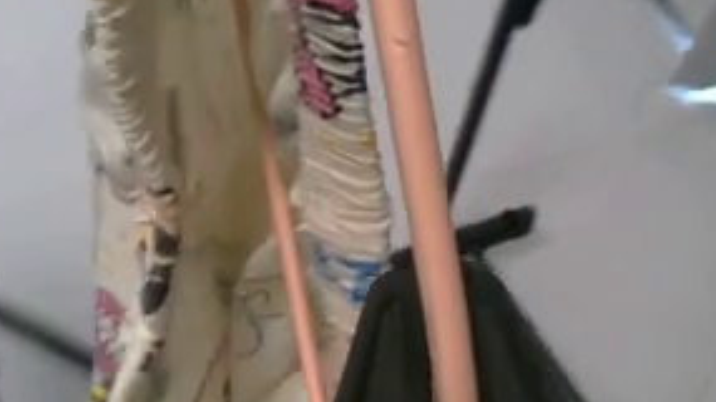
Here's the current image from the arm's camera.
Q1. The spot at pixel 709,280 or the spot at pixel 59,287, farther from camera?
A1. spot at pixel 709,280

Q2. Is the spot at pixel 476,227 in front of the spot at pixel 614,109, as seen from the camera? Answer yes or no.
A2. Yes.

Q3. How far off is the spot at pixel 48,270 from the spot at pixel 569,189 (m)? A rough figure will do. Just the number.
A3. 0.9

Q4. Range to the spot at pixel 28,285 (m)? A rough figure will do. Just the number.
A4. 1.1

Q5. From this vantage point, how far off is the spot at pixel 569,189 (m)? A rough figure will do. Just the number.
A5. 1.4

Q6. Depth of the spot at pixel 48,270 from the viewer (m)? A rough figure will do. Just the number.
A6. 1.2

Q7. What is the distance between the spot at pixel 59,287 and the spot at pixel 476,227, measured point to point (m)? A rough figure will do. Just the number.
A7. 0.6

